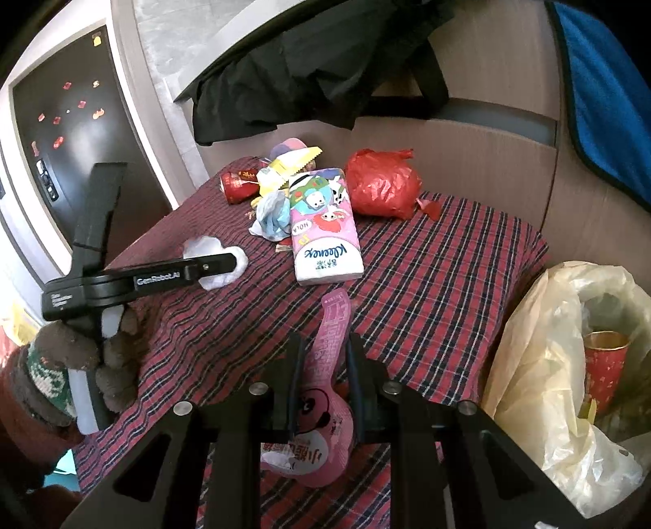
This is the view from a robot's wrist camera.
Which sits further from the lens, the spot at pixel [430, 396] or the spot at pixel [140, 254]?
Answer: the spot at pixel [140, 254]
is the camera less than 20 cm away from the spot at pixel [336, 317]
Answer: yes
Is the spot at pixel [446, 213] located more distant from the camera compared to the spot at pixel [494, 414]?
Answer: yes
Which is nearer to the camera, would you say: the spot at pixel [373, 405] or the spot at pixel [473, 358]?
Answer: the spot at pixel [373, 405]
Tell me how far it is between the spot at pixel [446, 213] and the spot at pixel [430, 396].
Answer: ~19.5 cm
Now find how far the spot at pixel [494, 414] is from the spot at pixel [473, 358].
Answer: ~4.5 cm
